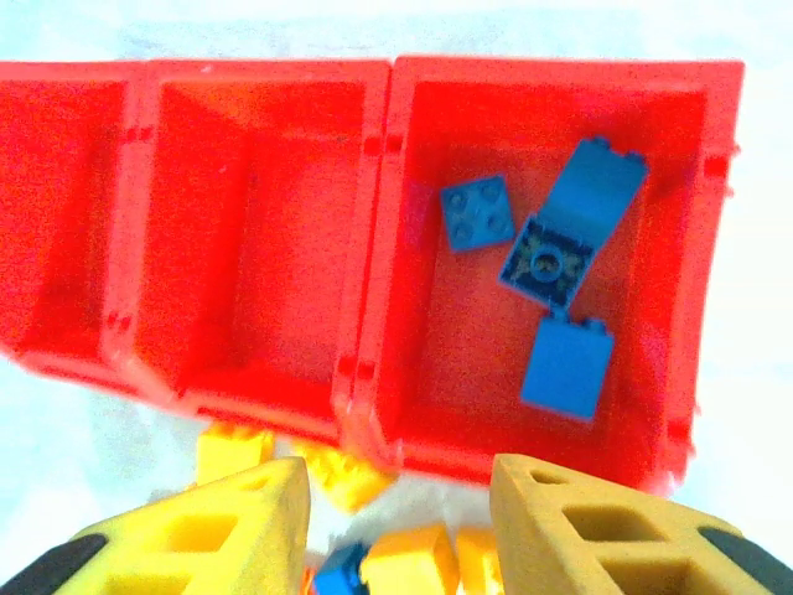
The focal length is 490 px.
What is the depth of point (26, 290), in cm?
29.6
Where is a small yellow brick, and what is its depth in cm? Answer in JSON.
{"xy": [477, 552], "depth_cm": 24.0}
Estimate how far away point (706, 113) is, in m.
0.159
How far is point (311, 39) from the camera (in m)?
0.285
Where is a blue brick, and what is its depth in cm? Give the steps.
Location: (477, 216)
Opposite edges: (445, 220), (509, 207)
Size in the image = √((509 − 445)² + (220 − 207)²) = 65 px
True size ≈ 3.1 cm
Depth = focal length × true size / size in the image = 490 × 3.1 / 65 = 23.4 cm
